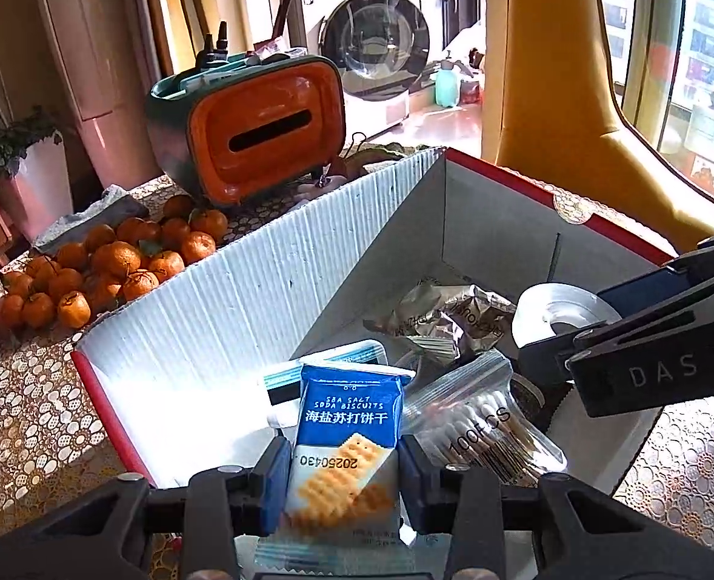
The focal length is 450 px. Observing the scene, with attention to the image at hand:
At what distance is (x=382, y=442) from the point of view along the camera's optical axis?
0.144 m

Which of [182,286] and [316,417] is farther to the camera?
[182,286]

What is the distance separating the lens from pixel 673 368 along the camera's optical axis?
0.089 metres

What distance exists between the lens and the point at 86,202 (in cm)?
147.6

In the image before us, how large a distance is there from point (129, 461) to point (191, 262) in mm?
271

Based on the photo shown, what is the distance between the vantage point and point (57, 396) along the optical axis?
0.981 ft

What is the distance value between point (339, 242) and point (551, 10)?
0.490 meters

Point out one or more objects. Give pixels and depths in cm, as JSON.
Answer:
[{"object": "blue sea-salt soda biscuit packet", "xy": [348, 420], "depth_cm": 15.1}, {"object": "roll", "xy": [560, 308], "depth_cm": 20.3}, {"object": "white cardboard box", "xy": [251, 275], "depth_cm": 25.0}]

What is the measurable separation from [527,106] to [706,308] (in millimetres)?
593

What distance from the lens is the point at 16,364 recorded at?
1.080 ft

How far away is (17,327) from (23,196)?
3.723 ft

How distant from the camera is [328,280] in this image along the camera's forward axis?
295 mm

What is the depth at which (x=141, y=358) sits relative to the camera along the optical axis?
0.218 m

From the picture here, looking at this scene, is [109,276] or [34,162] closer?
[109,276]

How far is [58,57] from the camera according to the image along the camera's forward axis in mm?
1094

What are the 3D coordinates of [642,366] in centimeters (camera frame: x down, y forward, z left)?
(1.7, 9.6, -7.2)

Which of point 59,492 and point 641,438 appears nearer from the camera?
point 641,438

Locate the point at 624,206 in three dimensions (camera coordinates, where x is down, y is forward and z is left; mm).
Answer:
(-125, 549, -372)
